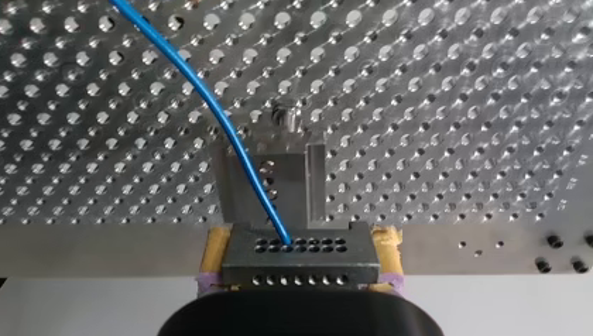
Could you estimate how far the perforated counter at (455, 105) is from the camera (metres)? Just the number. 0.269
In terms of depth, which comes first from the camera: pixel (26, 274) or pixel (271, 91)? pixel (271, 91)
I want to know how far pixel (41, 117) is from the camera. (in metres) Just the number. 0.282
